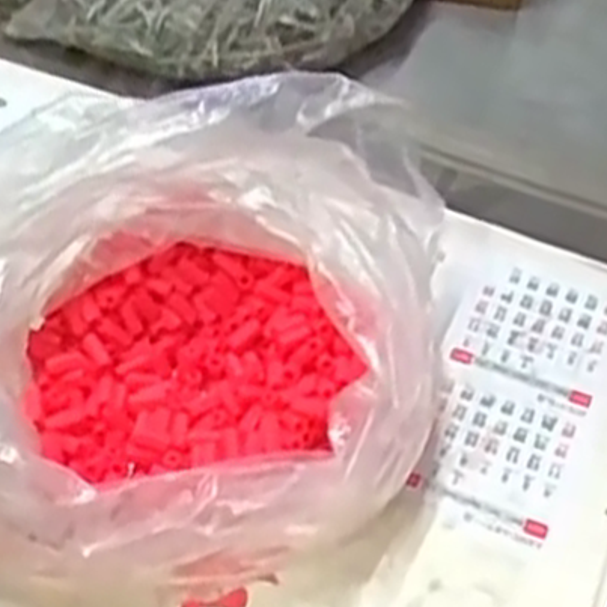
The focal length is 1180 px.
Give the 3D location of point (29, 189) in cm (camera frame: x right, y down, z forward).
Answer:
(-10.5, -4.4, 45.2)

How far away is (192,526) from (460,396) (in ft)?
0.487

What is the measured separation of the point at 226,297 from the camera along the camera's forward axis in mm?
507

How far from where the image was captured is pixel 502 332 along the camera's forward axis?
0.540m

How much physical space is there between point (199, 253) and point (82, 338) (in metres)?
0.063

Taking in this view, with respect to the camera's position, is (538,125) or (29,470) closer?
(29,470)

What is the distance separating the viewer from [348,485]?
0.436 metres

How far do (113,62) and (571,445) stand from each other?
30.6 centimetres

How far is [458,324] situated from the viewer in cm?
54.3

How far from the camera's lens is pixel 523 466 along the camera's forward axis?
49.5 cm

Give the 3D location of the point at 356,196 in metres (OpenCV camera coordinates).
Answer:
(0.022, -0.045, 0.504)

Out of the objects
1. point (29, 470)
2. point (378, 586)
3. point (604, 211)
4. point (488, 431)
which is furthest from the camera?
point (604, 211)

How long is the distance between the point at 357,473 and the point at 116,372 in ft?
0.373

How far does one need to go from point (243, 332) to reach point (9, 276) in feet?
0.340

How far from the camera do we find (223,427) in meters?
0.474

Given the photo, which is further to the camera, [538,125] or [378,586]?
[538,125]

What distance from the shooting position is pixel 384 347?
467 millimetres

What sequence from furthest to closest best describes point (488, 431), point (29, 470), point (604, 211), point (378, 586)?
point (604, 211), point (488, 431), point (378, 586), point (29, 470)

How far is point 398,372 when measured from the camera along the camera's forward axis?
457mm

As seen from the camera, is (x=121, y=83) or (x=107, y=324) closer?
(x=107, y=324)

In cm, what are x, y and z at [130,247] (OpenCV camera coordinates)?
(-7.2, -2.3, 48.9)

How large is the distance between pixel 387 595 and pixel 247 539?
0.201 feet

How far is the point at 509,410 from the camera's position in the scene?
0.512 m
